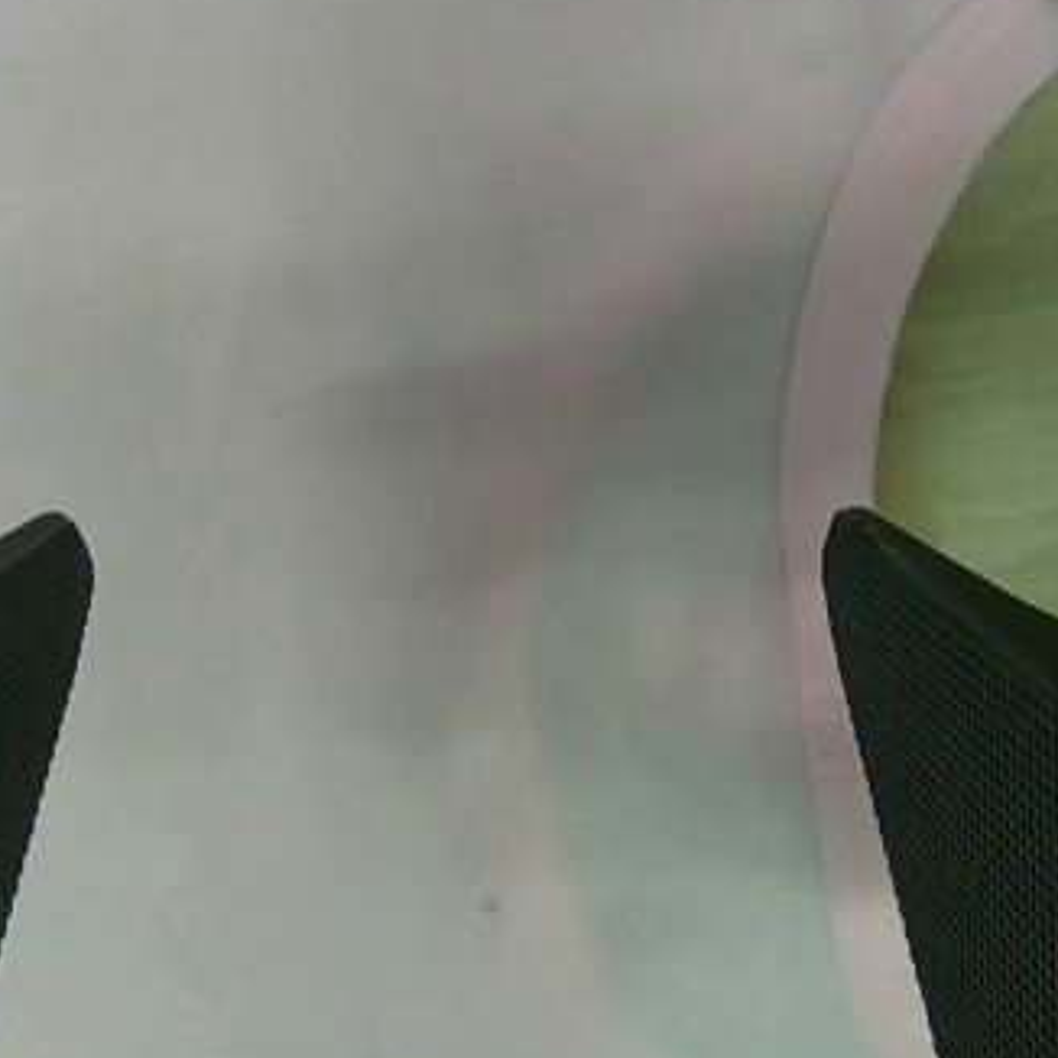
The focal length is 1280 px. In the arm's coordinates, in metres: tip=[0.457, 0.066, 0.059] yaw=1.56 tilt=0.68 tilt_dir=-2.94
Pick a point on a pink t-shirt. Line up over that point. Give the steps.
Pink t-shirt: pixel (290, 89)
Spot straight below the gripper: (505, 447)
Gap right in the image: about -0.030 m
Gap up in the image: about 0.053 m
Image right, in the arm's axes = (cos(yaw), sin(yaw)) = (cos(1.56), sin(1.56)) = (0.011, 1.000)
Image up, in the arm's axes = (-sin(yaw), cos(yaw)) = (-1.000, 0.011)
Move = gap right * image right + gap up * image up = -0.030 * (0.011, 1.000) + 0.053 * (-1.000, 0.011) = (-0.053, -0.029) m
New position = tip + move = (0.457, 0.066) + (-0.053, -0.029) = (0.404, 0.037) m
Distance to move = sqrt((-0.053)^2 + (-0.029)^2) = 0.060 m
Lined up already (within 0.02 m)? 0.060 >= 0.02, so no
